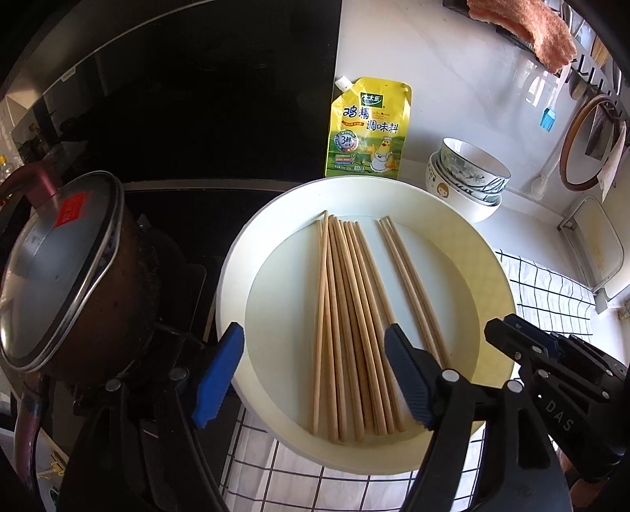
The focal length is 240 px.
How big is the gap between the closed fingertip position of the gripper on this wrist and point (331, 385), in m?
0.09

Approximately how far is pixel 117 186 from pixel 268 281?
6.78 inches

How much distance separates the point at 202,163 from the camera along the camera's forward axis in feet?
1.08

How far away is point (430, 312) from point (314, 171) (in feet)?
0.81

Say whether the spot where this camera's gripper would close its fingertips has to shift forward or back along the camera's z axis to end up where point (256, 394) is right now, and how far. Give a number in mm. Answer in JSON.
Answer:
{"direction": "forward", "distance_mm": 34}

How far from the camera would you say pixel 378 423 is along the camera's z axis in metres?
0.17

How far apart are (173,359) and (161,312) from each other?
0.05 metres

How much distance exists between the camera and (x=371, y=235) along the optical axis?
0.942 ft

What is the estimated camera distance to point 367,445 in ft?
0.53

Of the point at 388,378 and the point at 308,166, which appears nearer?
the point at 388,378

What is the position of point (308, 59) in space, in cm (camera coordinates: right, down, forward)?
(-0.7, -22.8, 19.7)

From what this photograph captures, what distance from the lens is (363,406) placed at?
0.18 metres

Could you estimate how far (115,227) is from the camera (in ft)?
0.38

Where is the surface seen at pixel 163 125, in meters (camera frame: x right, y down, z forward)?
(-0.228, -0.210, 0.266)

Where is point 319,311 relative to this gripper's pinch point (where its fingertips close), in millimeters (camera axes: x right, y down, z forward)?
(5, 9, 91)

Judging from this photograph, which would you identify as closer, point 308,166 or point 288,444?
point 288,444

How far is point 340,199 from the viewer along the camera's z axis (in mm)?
276

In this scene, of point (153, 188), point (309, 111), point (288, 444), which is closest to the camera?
point (288, 444)

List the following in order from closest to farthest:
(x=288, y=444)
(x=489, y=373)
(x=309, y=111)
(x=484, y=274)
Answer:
(x=288, y=444)
(x=489, y=373)
(x=484, y=274)
(x=309, y=111)

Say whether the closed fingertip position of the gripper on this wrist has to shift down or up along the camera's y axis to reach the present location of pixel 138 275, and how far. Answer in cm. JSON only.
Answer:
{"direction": "up", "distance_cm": 2.6}

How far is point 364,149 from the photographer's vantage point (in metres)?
0.34

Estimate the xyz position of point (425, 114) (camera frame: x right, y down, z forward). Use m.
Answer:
(0.179, -0.240, 0.303)

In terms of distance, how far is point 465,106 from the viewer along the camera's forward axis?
27.2 cm

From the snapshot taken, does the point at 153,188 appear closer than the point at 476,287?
No

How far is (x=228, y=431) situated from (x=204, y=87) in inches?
15.46

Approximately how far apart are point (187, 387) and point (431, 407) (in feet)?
0.27

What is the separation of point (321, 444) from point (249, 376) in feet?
0.27
